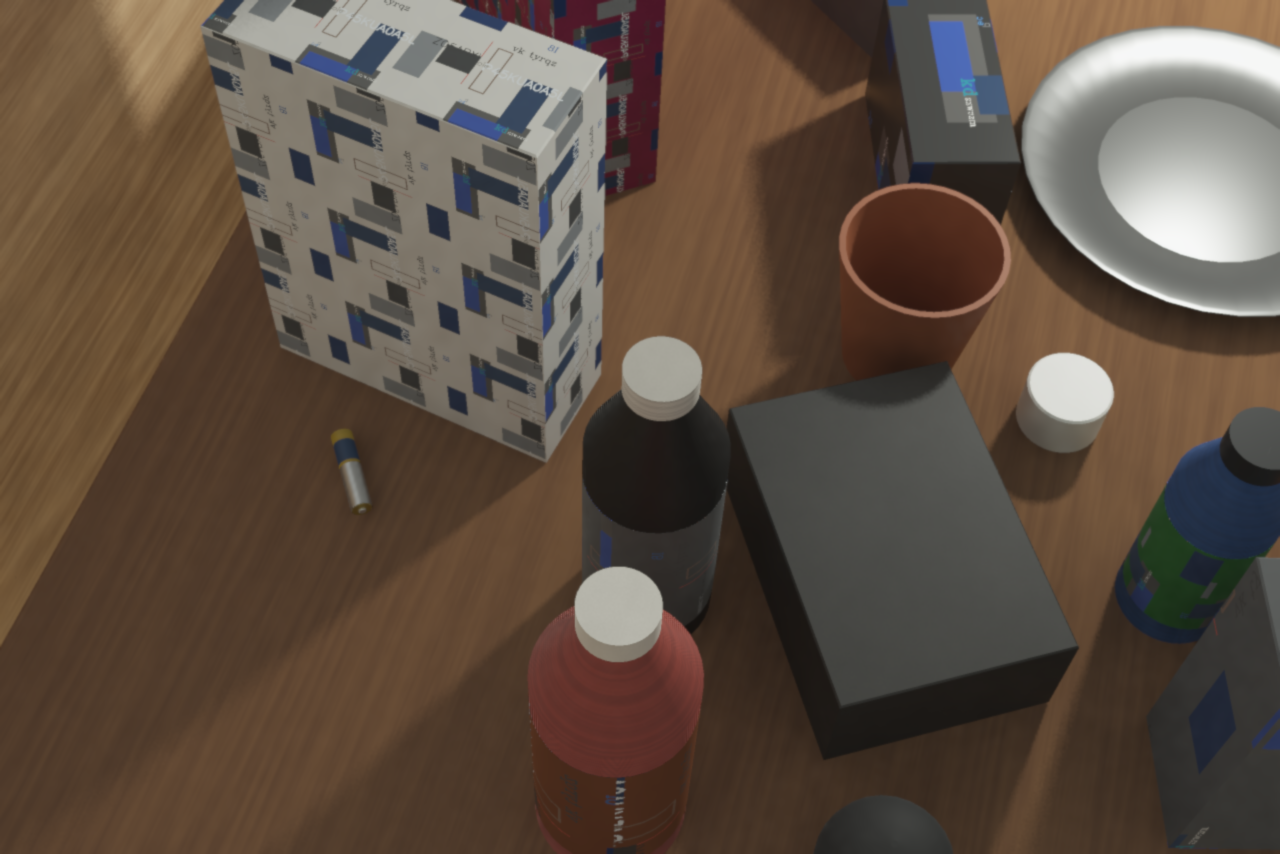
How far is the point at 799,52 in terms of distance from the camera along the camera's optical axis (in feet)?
3.23

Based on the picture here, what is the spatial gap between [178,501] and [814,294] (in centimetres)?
33.7

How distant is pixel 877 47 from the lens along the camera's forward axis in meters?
0.93

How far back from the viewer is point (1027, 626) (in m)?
0.72

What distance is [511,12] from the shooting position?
87.7cm

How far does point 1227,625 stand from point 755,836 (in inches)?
8.43

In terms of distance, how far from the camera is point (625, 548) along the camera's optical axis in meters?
0.70

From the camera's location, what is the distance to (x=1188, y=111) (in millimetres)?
962

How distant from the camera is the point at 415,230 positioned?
71.9 centimetres

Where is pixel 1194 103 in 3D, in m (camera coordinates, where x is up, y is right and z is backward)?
(0.184, 0.315, -0.965)

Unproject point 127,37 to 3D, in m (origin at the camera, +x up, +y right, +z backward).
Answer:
(0.240, -0.316, -1.047)

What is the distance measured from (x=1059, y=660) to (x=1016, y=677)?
0.77 inches

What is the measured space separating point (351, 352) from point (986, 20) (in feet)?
1.23

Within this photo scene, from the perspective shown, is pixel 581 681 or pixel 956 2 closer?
pixel 581 681

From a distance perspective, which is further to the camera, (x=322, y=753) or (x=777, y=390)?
(x=777, y=390)

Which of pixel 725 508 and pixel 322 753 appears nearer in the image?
pixel 322 753

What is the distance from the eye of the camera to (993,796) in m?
0.74
